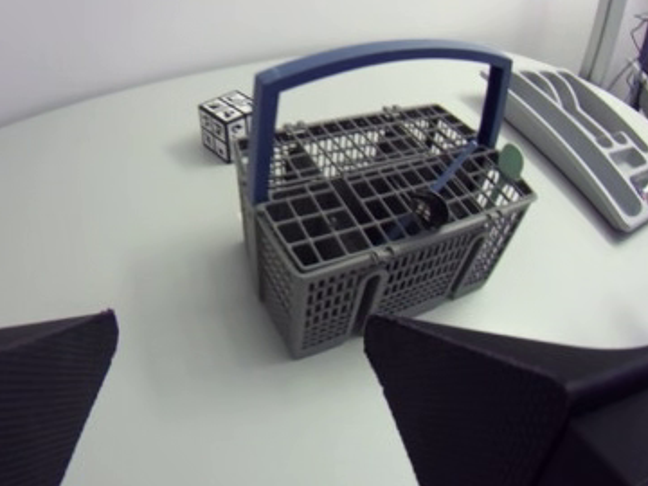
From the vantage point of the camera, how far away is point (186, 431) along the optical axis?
27.4 centimetres

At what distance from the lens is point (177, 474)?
250 millimetres

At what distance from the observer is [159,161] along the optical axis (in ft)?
1.58

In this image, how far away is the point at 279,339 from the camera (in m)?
0.34

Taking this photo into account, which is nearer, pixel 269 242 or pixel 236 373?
pixel 269 242

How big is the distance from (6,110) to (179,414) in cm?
62.0

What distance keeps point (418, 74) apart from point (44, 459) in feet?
2.55

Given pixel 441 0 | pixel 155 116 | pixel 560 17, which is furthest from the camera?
pixel 560 17

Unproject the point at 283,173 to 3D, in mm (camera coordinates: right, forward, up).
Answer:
(-29, 296, 51)

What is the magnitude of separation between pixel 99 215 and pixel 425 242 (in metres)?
0.35

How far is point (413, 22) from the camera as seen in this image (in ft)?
2.60

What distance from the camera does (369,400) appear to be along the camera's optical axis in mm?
307

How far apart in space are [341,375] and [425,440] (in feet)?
0.81

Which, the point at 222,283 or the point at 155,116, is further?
the point at 155,116

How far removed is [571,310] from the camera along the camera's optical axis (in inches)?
14.95

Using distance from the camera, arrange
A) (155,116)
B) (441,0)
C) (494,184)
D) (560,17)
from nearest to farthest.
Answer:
(494,184), (155,116), (441,0), (560,17)

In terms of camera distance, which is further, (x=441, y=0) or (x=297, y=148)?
(x=441, y=0)

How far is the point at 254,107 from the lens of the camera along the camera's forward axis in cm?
22.6

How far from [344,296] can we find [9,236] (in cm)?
39.4

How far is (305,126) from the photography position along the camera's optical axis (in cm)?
33.4

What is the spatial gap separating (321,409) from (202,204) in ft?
0.84

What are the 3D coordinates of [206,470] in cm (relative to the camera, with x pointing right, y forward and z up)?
(-7.7, 25.6, -16.8)

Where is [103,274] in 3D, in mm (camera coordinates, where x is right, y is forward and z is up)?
(-215, 359, -34)
